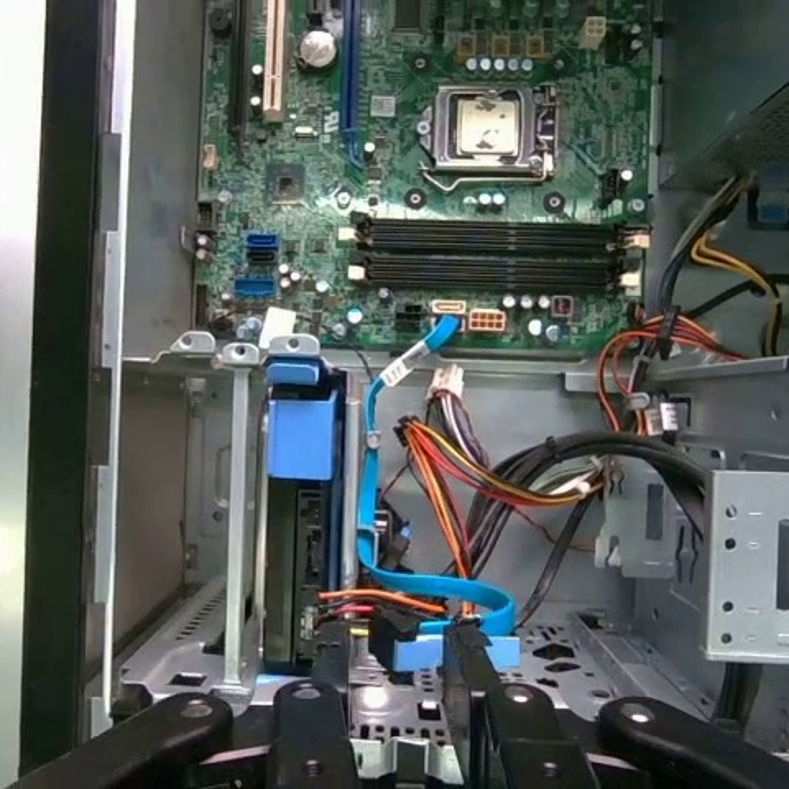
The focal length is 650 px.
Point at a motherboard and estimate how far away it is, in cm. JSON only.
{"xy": [416, 163], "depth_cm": 35.8}
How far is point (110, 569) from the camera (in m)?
0.213
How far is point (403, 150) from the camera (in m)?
0.359
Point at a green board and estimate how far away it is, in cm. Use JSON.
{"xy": [602, 83], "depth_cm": 35.1}
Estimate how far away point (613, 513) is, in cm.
31.0
